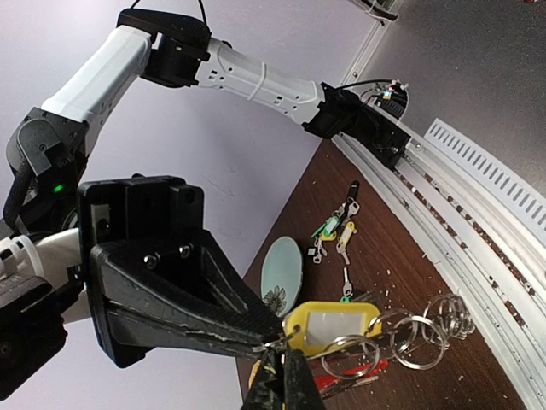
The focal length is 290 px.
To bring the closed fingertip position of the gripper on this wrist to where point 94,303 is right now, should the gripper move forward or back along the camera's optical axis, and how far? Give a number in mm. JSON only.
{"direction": "forward", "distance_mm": 27}

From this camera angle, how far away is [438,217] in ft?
1.187

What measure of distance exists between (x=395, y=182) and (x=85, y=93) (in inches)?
17.72

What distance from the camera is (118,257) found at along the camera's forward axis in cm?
10.9

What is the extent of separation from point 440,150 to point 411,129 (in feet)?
0.260

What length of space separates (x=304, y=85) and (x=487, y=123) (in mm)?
273

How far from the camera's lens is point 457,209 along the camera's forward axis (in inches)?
13.29

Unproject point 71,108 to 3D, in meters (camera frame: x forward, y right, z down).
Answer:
(0.196, -0.187, -0.093)

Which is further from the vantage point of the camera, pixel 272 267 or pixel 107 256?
pixel 272 267

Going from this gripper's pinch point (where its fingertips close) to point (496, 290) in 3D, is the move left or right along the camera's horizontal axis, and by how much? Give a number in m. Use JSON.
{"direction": "right", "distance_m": 0.249}

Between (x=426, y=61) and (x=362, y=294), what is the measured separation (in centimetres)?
42.9

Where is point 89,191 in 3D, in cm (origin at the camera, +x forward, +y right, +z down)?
(11.2, -8.9, -1.0)

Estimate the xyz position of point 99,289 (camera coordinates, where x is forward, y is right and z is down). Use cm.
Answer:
(11.1, -8.4, 3.5)

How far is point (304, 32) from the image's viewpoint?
0.565 meters

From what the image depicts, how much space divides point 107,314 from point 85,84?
23.3cm

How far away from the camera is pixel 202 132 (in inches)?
25.66

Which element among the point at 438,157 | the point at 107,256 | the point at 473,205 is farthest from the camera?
the point at 438,157

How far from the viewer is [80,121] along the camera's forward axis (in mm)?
197

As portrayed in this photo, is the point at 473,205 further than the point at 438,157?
No

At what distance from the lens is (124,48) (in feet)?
0.850

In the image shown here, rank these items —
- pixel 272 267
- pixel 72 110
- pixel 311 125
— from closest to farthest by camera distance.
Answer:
pixel 72 110 < pixel 311 125 < pixel 272 267

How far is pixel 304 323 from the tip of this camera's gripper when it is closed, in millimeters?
17

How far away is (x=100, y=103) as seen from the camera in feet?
0.733

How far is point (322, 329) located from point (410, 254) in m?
0.335

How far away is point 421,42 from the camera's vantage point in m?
0.437

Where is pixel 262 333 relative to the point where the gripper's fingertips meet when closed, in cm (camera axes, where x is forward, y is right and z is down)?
(0.5, -0.8, -0.9)
